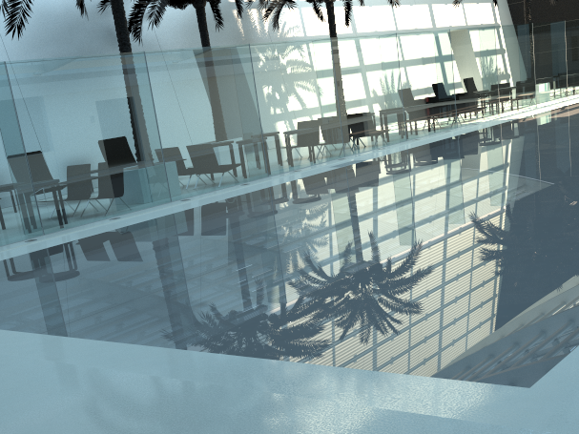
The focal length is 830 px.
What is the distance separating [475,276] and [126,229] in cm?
734

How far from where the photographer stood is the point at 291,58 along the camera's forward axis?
18379mm

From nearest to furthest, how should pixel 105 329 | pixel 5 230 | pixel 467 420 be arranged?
pixel 467 420
pixel 105 329
pixel 5 230

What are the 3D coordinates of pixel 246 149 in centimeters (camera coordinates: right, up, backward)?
(-87, 133, -1718)

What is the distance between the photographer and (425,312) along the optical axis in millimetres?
6001

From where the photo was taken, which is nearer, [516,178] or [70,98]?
[516,178]

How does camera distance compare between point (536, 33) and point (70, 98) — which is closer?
point (70, 98)

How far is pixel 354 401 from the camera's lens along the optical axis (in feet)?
14.4

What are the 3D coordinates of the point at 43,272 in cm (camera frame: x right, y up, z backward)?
(-299, -67, -1011)

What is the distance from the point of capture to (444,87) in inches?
931

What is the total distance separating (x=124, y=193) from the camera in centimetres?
1465

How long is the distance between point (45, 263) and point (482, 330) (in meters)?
6.94

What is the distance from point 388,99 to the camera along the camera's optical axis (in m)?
21.4

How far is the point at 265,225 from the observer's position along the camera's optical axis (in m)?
11.3

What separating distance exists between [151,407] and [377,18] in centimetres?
3048

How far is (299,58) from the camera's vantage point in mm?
18578

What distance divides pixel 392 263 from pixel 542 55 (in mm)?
23098

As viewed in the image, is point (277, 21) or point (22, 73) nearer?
point (22, 73)

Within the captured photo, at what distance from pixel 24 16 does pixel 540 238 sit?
39.0ft

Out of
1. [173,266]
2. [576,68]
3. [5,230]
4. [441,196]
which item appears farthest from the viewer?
[576,68]

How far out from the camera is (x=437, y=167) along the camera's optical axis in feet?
50.4

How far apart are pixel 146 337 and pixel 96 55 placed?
8.93 meters

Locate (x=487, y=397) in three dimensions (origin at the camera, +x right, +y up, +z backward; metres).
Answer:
(1.03, -0.93, -4.21)
